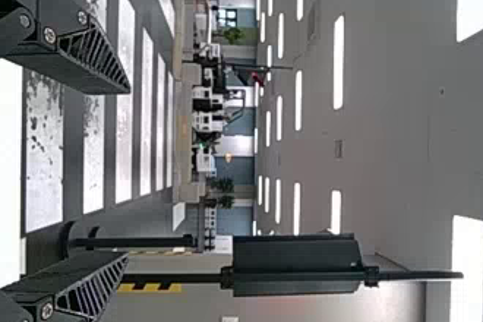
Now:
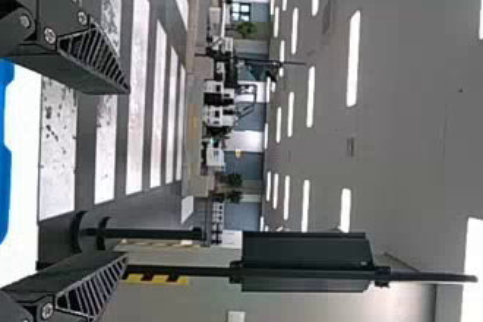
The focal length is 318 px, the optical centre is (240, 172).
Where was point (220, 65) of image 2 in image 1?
[208, 70]
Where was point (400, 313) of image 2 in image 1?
[391, 312]
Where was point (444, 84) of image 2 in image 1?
[426, 85]
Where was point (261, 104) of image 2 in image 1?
[250, 109]
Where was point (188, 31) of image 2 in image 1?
[174, 38]
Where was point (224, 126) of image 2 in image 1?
[214, 132]
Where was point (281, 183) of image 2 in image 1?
[272, 187]
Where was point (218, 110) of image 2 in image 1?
[207, 116]
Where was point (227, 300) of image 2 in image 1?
[220, 306]
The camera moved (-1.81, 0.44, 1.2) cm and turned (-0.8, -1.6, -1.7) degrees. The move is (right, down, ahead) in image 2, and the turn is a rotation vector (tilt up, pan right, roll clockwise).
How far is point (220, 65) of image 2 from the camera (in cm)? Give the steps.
Match in image 1: (208, 70)
Lens distortion: small
Corrected for the turn = (208, 70) rotated by (0.8, 1.6, 1.7) degrees = (220, 65)
Shift in x = 220 − 220 = 0 px, too small to triangulate
Estimated depth ≈ 958.0 cm
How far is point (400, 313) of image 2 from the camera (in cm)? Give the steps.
Match in image 1: (391, 312)
Lens distortion: small
Corrected for the turn = (391, 312) rotated by (0.8, 1.6, 1.7) degrees = (397, 313)
Shift in x = 397 − 400 = -3 px, too small to triangulate
Estimated depth ≈ 242.9 cm
